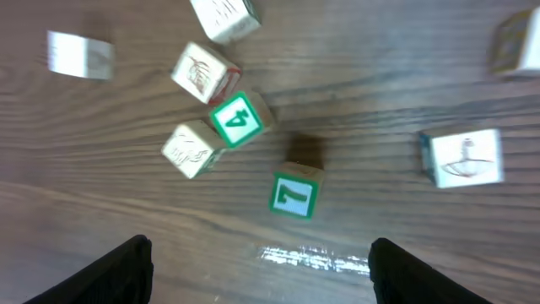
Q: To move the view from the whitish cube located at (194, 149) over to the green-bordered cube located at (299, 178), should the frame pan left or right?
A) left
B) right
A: B
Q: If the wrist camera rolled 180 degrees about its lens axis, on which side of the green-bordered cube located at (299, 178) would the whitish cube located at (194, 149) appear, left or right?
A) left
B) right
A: B
